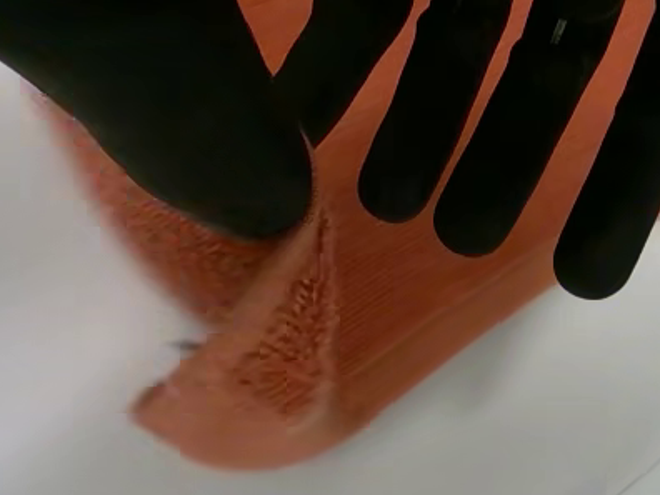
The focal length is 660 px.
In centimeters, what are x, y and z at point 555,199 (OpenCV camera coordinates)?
(8.6, -1.8, 24.5)

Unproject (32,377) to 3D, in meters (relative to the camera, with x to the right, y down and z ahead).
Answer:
(-0.091, 0.040, 0.208)

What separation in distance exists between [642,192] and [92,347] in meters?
0.167

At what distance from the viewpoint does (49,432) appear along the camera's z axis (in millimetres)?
204

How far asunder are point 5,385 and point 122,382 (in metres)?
0.034

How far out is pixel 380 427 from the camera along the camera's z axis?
0.213 meters

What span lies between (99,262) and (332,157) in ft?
0.285

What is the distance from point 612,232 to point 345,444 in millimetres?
118

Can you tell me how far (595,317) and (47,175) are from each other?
19.7 centimetres

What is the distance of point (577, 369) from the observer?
225 mm

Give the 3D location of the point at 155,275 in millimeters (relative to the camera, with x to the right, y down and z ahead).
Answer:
(-56, 10, 220)

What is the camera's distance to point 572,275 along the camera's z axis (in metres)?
0.133

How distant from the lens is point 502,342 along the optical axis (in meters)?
0.226

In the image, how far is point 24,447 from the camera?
0.202 metres

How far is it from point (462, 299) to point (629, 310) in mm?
65

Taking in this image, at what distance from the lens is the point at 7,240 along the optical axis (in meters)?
0.219

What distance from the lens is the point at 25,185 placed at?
22.5 cm

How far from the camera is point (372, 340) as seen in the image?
0.221 metres
